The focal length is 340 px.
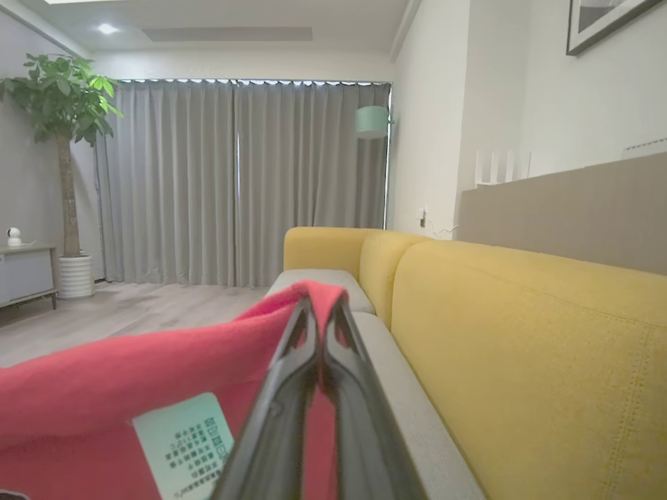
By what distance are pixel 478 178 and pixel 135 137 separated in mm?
3368

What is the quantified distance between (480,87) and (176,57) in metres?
3.09

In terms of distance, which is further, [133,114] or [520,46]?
[133,114]

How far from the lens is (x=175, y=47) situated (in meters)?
3.39

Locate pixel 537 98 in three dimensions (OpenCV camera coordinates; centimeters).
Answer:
(85.9, -63.9, 150.9)

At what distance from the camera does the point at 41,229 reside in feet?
8.81

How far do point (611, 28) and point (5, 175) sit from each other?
138.22 inches

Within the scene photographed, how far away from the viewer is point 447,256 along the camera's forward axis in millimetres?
959

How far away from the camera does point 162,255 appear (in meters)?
3.55

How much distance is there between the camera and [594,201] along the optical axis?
807 millimetres

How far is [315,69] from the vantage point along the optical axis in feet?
11.24

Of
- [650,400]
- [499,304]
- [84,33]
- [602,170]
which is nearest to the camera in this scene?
[650,400]

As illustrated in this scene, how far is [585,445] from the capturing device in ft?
1.22

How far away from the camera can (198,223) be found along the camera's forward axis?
3534 millimetres

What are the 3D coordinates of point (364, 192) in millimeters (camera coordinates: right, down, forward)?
(310, -577, 3544)

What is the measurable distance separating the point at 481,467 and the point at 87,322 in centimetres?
251.7

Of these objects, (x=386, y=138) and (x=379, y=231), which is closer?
(x=379, y=231)

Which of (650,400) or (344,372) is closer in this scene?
(344,372)

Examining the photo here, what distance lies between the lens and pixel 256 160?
3489 millimetres

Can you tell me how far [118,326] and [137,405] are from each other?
2.49 m

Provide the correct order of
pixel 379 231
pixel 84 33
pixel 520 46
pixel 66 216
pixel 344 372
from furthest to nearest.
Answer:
1. pixel 84 33
2. pixel 66 216
3. pixel 379 231
4. pixel 520 46
5. pixel 344 372

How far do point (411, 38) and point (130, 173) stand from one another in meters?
2.90

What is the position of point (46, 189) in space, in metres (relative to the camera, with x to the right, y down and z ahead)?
(-2.411, -0.518, 2.764)
